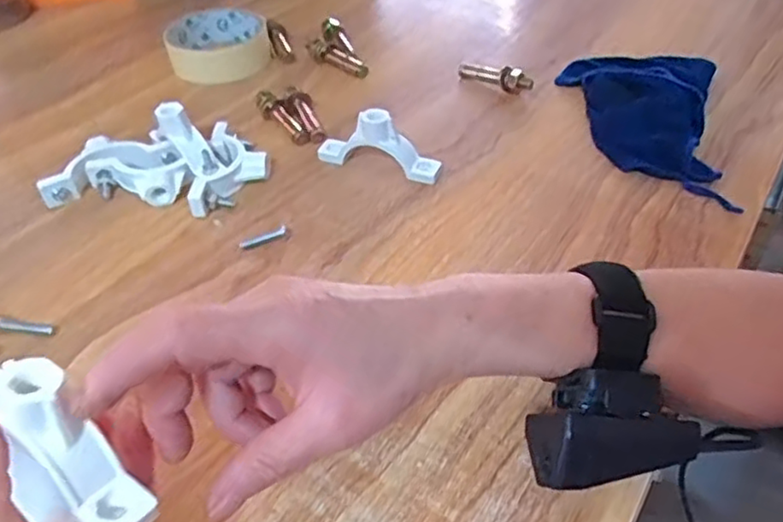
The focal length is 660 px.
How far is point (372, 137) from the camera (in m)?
0.44
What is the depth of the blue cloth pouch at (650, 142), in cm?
49.6
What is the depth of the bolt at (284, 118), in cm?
50.0
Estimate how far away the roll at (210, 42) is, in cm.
58.4
